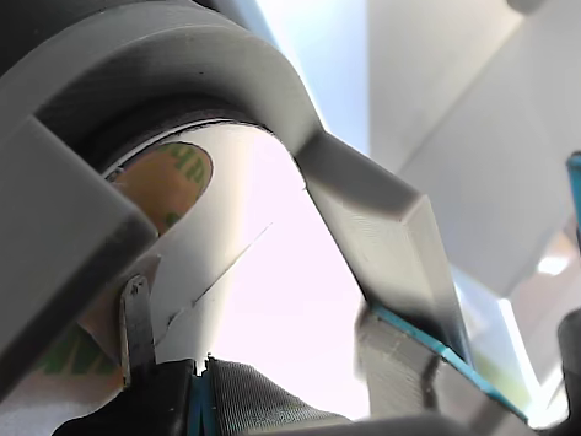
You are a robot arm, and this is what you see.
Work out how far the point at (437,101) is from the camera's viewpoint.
The point at (437,101) lies at roughly 35.7 centimeters from the camera.
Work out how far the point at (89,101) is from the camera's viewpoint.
The point at (89,101) lies at roughly 9.9 centimeters from the camera.
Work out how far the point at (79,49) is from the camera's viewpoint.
The point at (79,49) lies at roughly 9.9 centimeters from the camera.
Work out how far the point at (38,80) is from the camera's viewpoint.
The point at (38,80) lies at roughly 9.7 centimeters from the camera.
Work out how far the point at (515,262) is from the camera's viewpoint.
The point at (515,262) lies at roughly 32.9 centimeters from the camera.
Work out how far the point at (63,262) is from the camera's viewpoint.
The point at (63,262) lies at roughly 8.2 centimeters from the camera.
